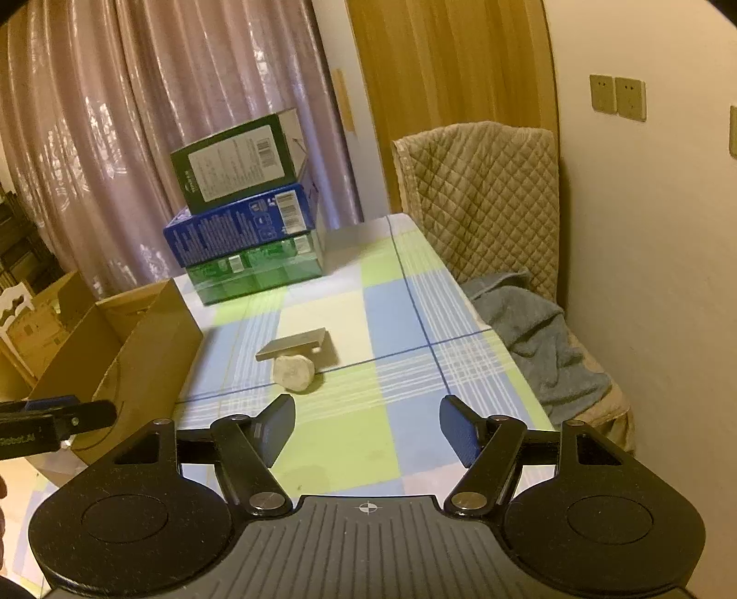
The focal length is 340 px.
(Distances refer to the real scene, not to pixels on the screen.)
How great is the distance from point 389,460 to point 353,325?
232 millimetres

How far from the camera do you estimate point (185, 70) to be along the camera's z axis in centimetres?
107.6

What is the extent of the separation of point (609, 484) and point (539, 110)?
0.928 m

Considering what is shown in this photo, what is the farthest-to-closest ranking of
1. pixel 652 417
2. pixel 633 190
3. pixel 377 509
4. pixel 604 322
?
pixel 604 322 > pixel 652 417 > pixel 633 190 > pixel 377 509

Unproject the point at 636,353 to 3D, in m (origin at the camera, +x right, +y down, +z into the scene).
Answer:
(0.671, 0.086, 0.667)

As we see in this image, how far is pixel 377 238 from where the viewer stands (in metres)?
0.723

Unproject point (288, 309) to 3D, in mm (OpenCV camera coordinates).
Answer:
(-138, -16, 582)

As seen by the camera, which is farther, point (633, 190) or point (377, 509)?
point (633, 190)

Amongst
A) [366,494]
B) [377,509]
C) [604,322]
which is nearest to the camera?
[377,509]

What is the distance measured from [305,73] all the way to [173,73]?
1.994 feet

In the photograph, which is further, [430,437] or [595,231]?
[595,231]

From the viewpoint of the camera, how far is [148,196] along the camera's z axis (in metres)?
1.364

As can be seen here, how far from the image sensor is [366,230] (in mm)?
768

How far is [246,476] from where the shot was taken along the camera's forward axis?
65 millimetres

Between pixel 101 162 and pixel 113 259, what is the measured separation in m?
0.548

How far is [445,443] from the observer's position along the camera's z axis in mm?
329

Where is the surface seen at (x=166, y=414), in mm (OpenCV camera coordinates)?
(-290, 136, 420)

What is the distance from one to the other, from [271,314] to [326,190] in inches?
45.41

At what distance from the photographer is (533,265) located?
835 mm

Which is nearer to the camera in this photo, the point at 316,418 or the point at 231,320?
the point at 316,418

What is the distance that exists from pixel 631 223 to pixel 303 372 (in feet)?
2.450

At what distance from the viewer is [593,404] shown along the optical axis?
622mm

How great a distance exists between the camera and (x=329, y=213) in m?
1.632
